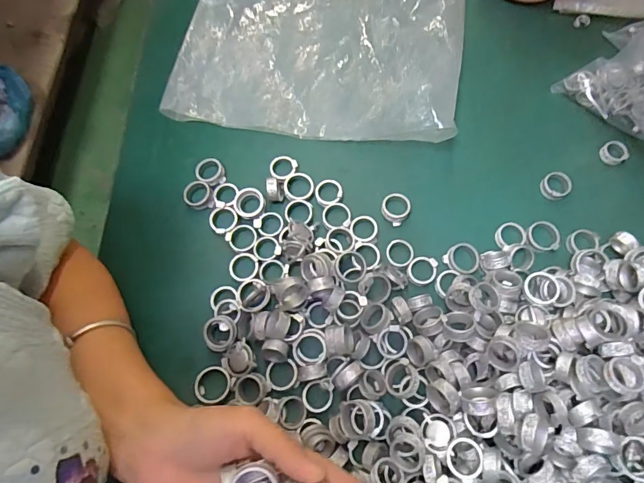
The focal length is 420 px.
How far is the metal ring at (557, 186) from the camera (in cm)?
40.3
